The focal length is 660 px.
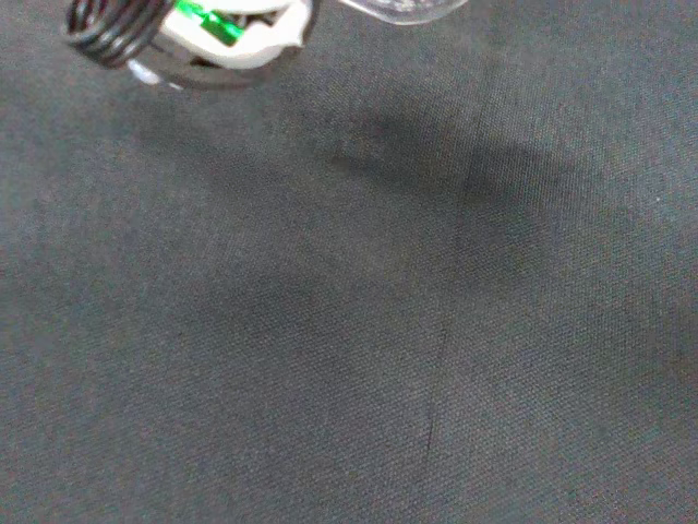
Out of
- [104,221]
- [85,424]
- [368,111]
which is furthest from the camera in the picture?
[368,111]

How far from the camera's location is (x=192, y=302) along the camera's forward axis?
0.453ft

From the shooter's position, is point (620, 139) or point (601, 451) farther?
point (620, 139)

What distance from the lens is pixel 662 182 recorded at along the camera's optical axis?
0.167 meters

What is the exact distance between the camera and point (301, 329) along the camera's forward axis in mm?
138

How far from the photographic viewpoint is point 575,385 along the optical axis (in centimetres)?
13.8

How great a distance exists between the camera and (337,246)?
0.486 ft

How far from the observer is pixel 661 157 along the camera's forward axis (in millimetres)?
171

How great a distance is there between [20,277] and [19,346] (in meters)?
0.015

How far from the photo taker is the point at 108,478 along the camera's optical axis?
4.73 inches

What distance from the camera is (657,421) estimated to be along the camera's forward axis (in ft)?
0.447

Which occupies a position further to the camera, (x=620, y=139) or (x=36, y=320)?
(x=620, y=139)

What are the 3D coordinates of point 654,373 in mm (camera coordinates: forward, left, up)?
(141, -64, -23)

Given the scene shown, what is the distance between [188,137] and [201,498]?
0.270ft

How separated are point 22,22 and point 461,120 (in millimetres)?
114

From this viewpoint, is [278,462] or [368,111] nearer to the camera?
[278,462]

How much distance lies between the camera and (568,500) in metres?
0.127

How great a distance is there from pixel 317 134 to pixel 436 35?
0.049 metres

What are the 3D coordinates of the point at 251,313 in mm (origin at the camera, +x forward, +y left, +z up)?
(138, 21, -11)

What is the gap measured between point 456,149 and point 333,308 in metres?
0.054

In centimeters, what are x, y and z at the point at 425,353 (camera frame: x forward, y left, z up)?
(13.8, -1.5, -1.9)

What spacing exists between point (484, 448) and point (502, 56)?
0.107 m

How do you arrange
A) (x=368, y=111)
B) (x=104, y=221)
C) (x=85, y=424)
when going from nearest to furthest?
(x=85, y=424), (x=104, y=221), (x=368, y=111)
